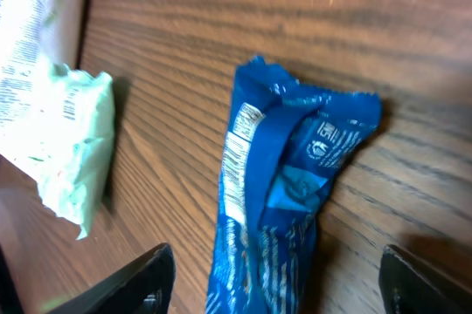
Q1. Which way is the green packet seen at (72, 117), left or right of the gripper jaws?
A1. left

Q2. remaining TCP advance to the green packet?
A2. about 119 mm

